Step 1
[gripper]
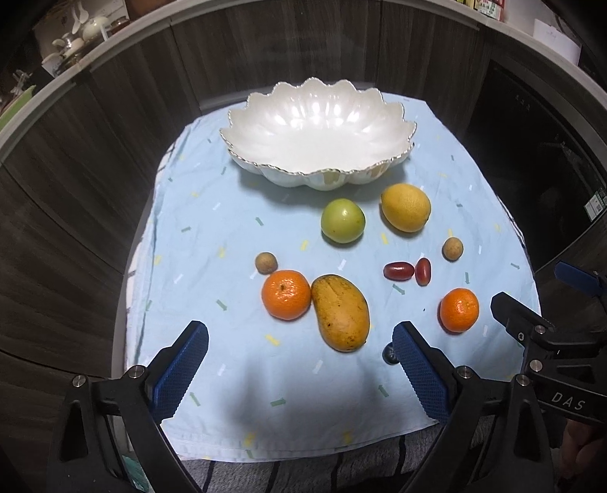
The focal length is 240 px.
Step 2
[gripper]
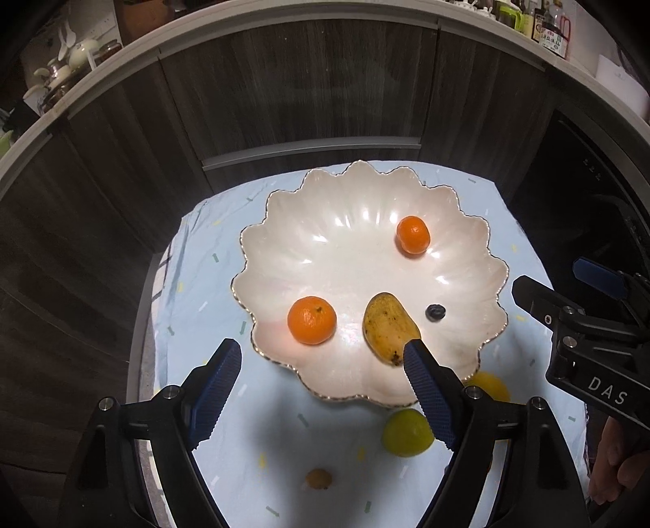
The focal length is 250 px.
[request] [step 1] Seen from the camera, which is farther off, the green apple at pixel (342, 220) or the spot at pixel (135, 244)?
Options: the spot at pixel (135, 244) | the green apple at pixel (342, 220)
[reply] the spot at pixel (135, 244)
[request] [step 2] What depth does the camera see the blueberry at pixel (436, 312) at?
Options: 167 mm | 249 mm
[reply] 249 mm
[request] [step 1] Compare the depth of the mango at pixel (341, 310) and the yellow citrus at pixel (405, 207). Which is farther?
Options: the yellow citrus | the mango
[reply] the yellow citrus
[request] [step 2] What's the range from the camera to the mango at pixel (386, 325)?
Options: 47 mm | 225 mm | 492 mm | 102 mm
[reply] 225 mm
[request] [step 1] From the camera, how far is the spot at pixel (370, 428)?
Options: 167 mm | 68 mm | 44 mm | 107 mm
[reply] 167 mm
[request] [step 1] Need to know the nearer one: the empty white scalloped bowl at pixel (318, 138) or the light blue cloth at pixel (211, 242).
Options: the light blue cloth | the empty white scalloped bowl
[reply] the light blue cloth
